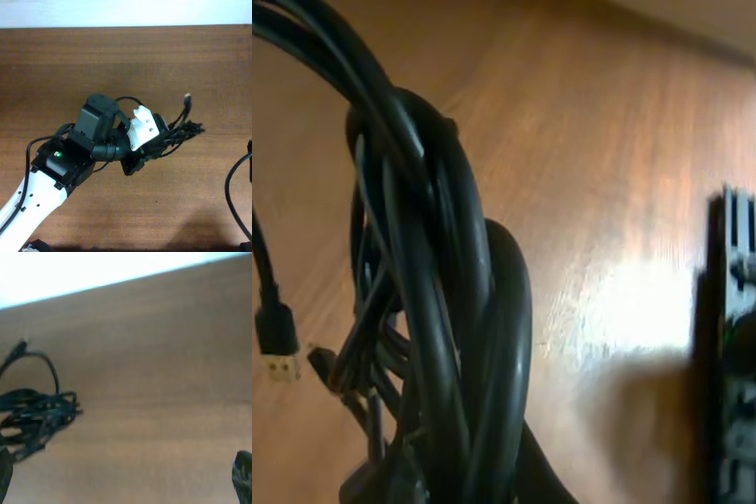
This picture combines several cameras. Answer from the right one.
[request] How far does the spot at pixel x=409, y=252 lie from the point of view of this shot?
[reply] I'd say 7.9 cm.
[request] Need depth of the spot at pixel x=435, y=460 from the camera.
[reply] Depth: 6.7 cm.
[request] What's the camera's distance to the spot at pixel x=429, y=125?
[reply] 8.3 cm from the camera.
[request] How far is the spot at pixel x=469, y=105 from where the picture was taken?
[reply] Roughly 53.5 cm.
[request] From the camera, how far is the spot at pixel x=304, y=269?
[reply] It's 37.7 cm away.
